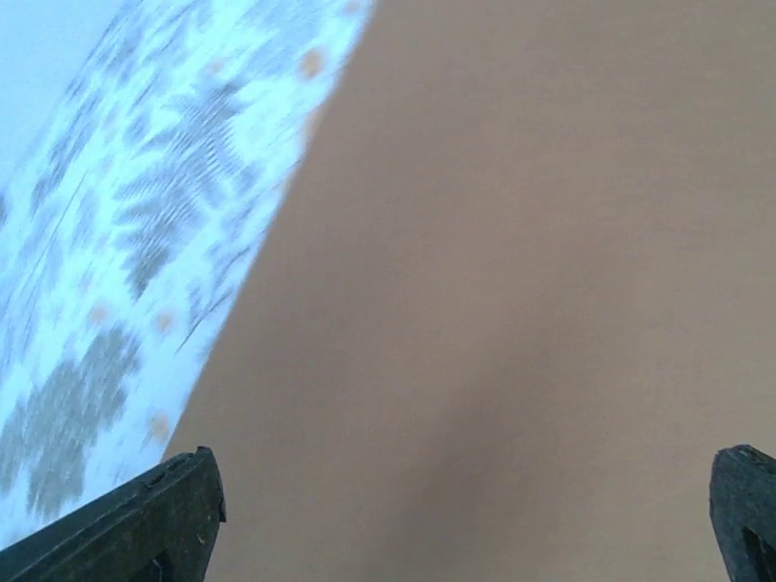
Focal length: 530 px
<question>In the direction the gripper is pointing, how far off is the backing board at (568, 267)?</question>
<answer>149 mm.</answer>
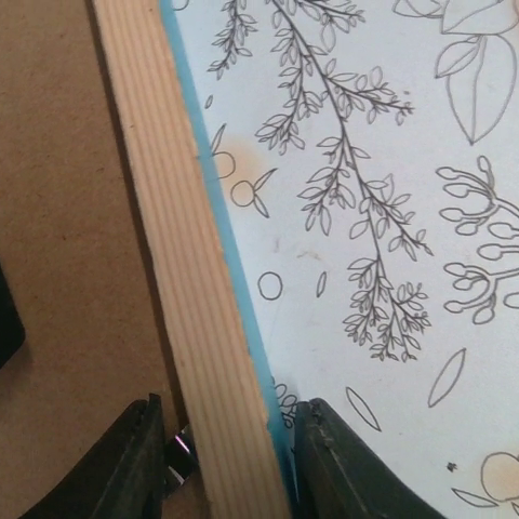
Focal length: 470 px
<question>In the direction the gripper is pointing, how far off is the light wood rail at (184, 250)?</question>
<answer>23 mm.</answer>
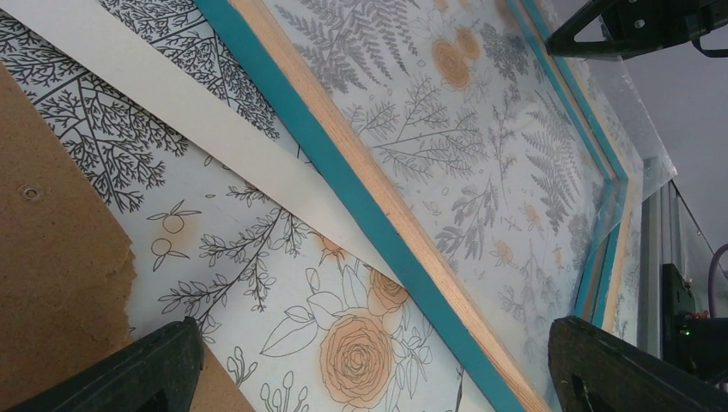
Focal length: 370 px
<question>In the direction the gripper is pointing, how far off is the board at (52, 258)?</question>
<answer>15 mm.</answer>
